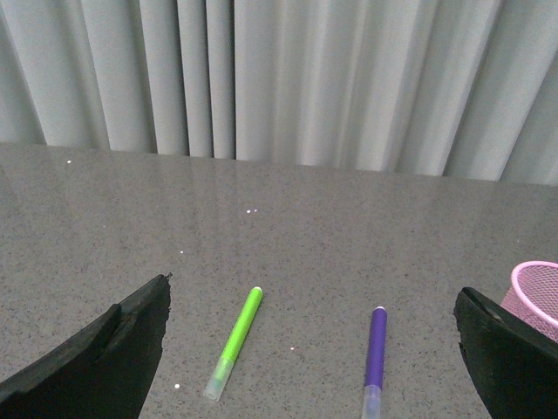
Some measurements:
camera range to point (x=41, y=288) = 409 mm
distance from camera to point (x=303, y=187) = 642 mm
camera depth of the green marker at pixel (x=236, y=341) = 346 mm
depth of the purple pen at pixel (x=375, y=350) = 345 mm
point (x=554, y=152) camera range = 655 mm
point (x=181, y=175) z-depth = 663 mm
